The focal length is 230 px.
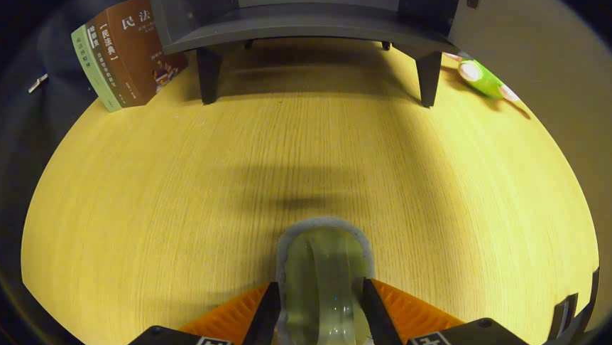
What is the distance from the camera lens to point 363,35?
0.669 feet

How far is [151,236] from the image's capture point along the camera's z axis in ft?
0.604

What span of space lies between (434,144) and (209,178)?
0.847 feet

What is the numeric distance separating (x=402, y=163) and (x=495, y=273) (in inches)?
6.48

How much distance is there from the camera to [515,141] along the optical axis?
0.261 metres

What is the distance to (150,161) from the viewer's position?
0.802ft

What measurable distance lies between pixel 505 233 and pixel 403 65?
0.374 metres

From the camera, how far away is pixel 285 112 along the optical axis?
0.282m

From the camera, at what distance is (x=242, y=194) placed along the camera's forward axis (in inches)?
8.31

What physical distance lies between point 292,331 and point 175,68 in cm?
52.6

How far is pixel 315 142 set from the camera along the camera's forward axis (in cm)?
24.9

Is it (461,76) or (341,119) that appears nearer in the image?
(341,119)

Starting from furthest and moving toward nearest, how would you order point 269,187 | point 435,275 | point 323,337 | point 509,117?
point 509,117, point 269,187, point 435,275, point 323,337

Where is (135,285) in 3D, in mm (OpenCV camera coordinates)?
(-169, 118, 153)

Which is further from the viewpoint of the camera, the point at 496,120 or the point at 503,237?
the point at 496,120

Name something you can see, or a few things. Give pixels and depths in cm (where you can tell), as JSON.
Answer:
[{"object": "clear glass", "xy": [325, 294]}, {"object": "table", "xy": [144, 209], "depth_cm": 20.3}]

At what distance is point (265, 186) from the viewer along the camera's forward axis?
0.216 m

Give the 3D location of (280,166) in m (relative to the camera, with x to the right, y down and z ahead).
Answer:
(-0.026, -0.007, 0.230)
